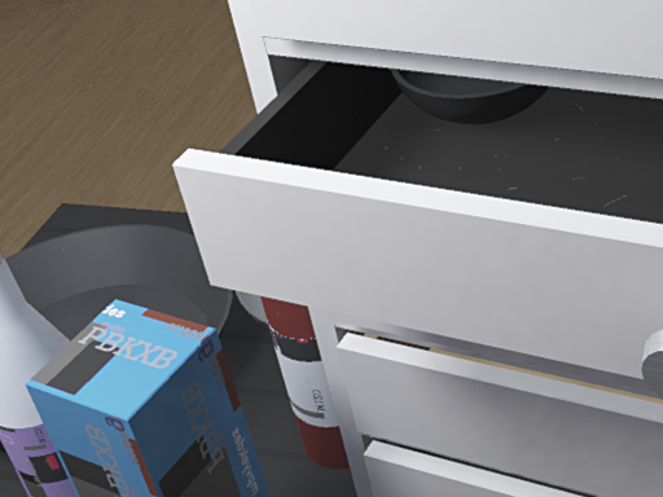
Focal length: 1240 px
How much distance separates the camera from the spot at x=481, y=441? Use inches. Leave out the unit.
25.5
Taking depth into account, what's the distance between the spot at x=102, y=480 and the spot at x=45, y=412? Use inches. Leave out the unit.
1.9
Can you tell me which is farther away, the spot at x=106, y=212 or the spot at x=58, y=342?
spot at x=106, y=212
